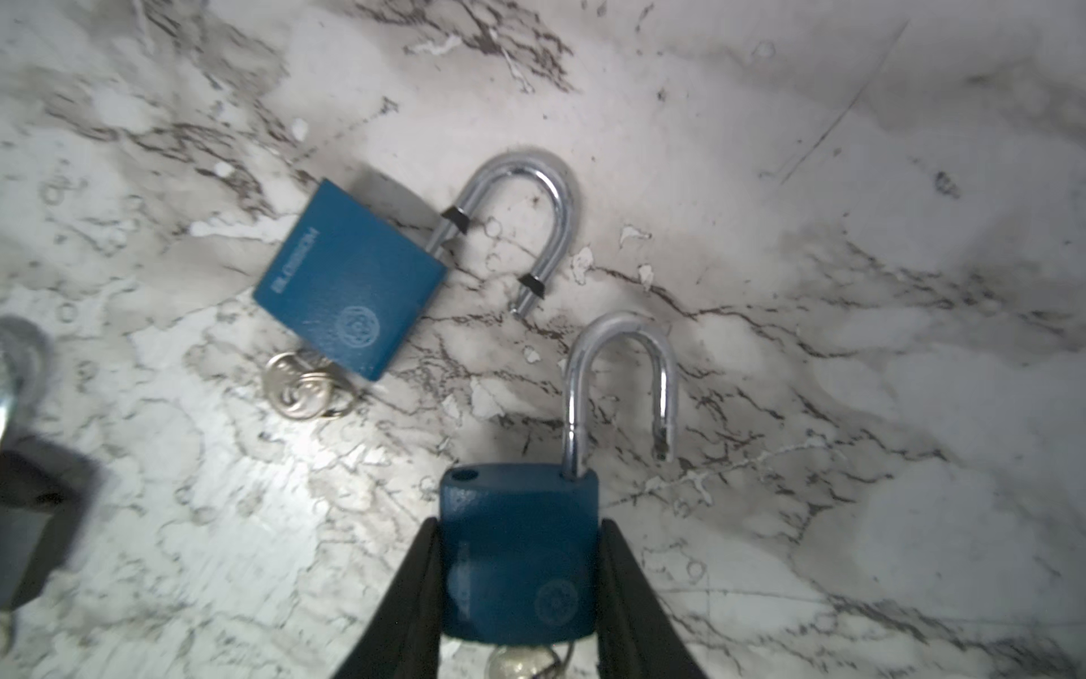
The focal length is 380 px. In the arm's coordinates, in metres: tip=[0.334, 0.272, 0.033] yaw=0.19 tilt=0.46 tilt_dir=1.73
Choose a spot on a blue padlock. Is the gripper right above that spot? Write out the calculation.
Blue padlock: at (516, 564)
Going straight down, the gripper lands at: (522, 542)
Gap right in the image ≈ -0.002 m
Gap up in the image ≈ 0.001 m
Image right, in the arm's axes = (cos(yaw), sin(yaw)) = (cos(0.19), sin(0.19)) = (0.982, 0.189)
Image up, in the arm's axes = (-sin(yaw), cos(yaw)) = (-0.189, 0.982)
Move = gap right × image right + gap up × image up = -0.002 × (0.982, 0.189) + 0.001 × (-0.189, 0.982) = (-0.002, 0.001) m
Goal = tip + move = (0.334, 0.272) + (-0.002, 0.001) = (0.332, 0.273) m
Length of the move = √((-0.002)² + 0.001²) = 0.002 m
Lined up (within 0.02 m)? 0.002 < 0.02, so yes
